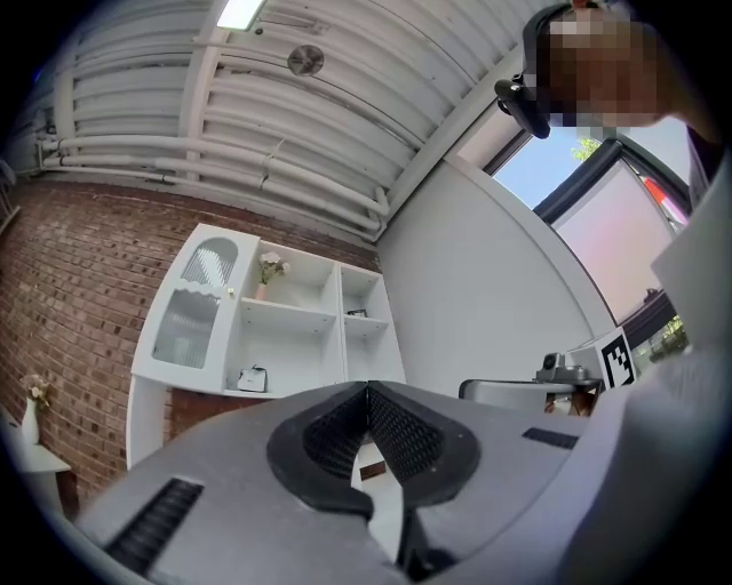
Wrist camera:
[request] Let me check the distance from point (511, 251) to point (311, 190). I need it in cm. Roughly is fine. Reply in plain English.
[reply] Measured point to point, point (511, 251) and point (311, 190) are 144 centimeters apart.
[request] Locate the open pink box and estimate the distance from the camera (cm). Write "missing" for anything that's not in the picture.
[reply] missing
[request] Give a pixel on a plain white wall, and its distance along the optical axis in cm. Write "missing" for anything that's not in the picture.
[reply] (479, 297), 84 centimeters
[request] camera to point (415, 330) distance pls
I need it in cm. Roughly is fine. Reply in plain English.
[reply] The picture puts point (415, 330) at a depth of 116 centimeters.
